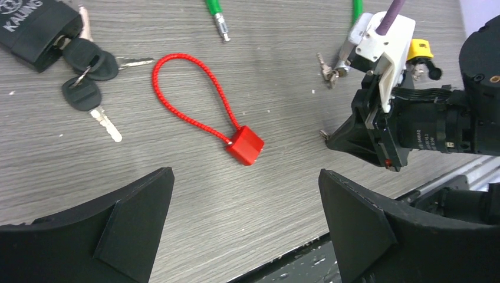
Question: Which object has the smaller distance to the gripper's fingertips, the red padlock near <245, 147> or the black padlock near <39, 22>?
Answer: red padlock

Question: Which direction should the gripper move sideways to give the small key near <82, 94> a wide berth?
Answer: right

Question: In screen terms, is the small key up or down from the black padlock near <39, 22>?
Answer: down

